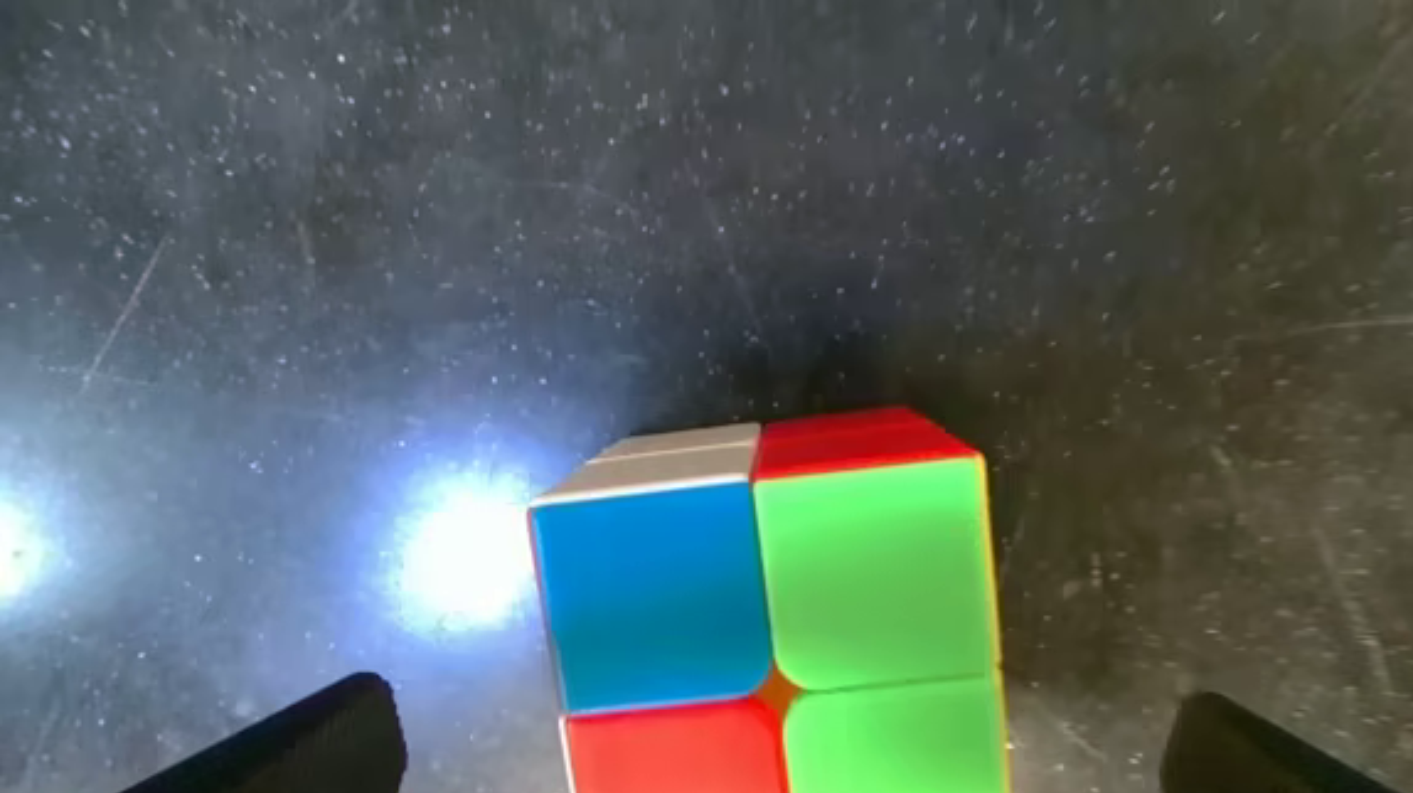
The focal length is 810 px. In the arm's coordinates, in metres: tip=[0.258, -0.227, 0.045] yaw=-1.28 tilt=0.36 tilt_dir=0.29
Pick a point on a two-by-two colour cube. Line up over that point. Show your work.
Two-by-two colour cube: at (769, 663)
Going straight down, the gripper lands at: (785, 698)
Error right in the picture ≈ -0.002 m
Error up in the picture ≈ 0.009 m
Picture right, in the arm's axes = (cos(yaw), sin(yaw)) = (cos(-1.28), sin(-1.28)) = (0.287, -0.958)
Picture up, in the arm's axes = (-sin(yaw), cos(yaw)) = (0.958, 0.287)
Move = error right * picture right + error up * picture up = -0.002 * (0.287, -0.958) + 0.009 * (0.958, 0.287) = (0.008, 0.004) m
Goal = tip + move = (0.258, -0.227) + (0.008, 0.004) = (0.266, -0.223) m
Distance to move = sqrt(0.008^2 + 0.004^2) = 0.009 m
Lined up to begin with (within 0.02 m)? 0.009 < 0.02, so yes
